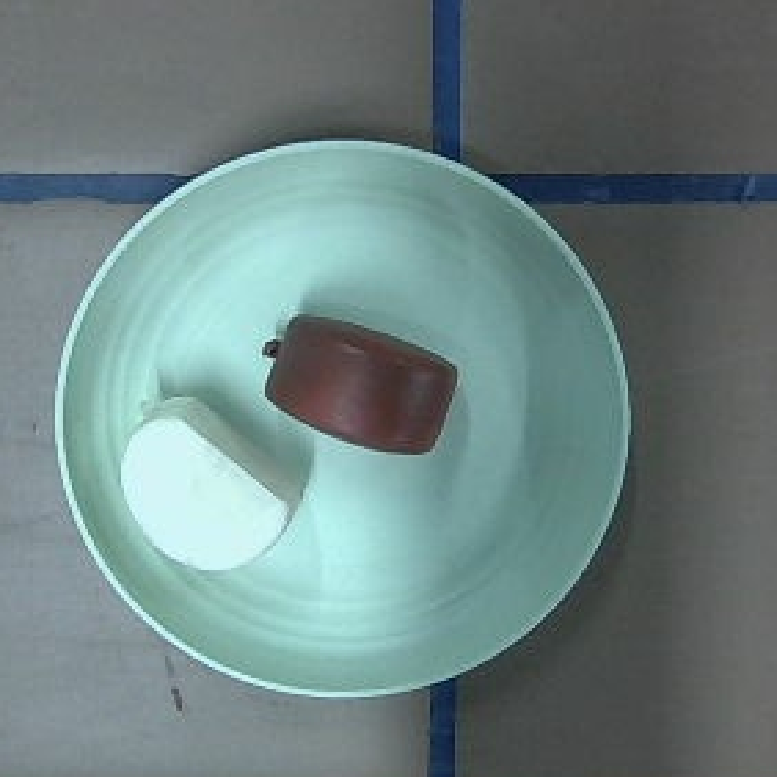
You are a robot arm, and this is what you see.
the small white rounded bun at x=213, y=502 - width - 6 centimeters
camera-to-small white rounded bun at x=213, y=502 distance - 44 centimeters
